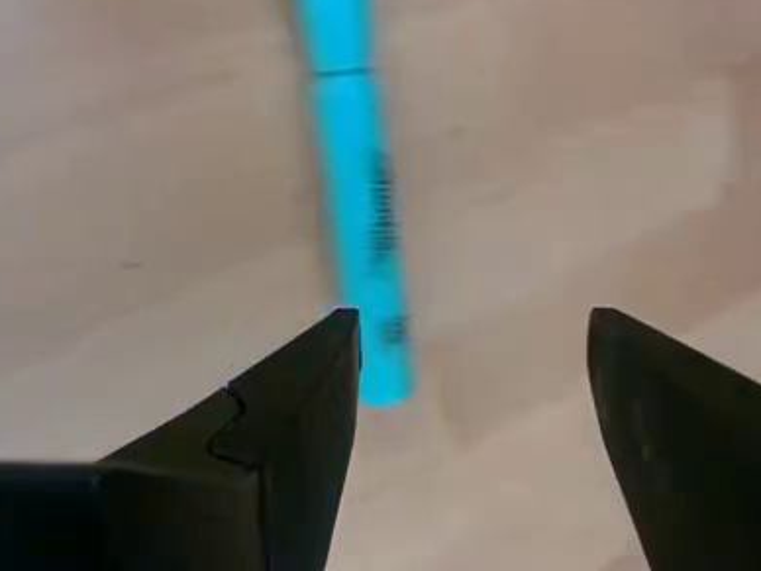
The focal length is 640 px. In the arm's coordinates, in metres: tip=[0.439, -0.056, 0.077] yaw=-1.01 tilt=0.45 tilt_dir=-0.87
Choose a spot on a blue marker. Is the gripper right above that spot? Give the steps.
Blue marker: pixel (357, 169)
Spot straight below the gripper: (313, 222)
Error right in the image ≈ 0.008 m
Error up in the image ≈ 0.017 m
Image right, in the arm's axes = (cos(yaw), sin(yaw)) = (cos(-1.01), sin(-1.01)) = (0.532, -0.847)
Image up, in the arm's axes = (-sin(yaw), cos(yaw)) = (0.847, 0.532)
Move = error right × image right + error up × image up = 0.008 × (0.532, -0.847) + 0.017 × (0.847, 0.532) = (0.019, 0.002) m
Goal = tip + move = (0.439, -0.056) + (0.019, 0.002) = (0.458, -0.054) m
Distance to move = √(0.019² + 0.002²) = 0.019 m
Lined up (within 0.02 m)? 0.019 < 0.02, so yes
